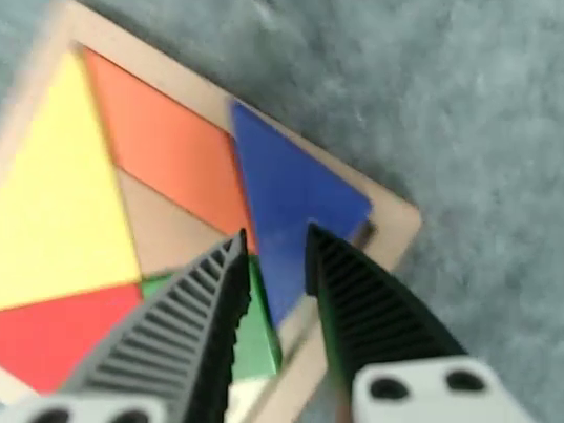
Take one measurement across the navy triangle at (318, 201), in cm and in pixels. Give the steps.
Real size ≈ 3.2 cm
Edge pixels: (251, 215), (359, 193)
Apparent size = sqrt((359 - 251)^2 + (215 - 193)^2) = 110 px
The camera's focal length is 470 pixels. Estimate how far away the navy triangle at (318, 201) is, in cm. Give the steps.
Depth = focal length * real size / apparent size = 470 * 3.2 / 110 = 13.7 cm
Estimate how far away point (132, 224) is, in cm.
14.2
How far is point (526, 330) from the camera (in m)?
0.14
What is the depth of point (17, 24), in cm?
14.8
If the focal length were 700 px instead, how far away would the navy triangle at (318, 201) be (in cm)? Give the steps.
Depth = focal length * real size / apparent size = 700 * 3.2 / 110 = 20.4 cm
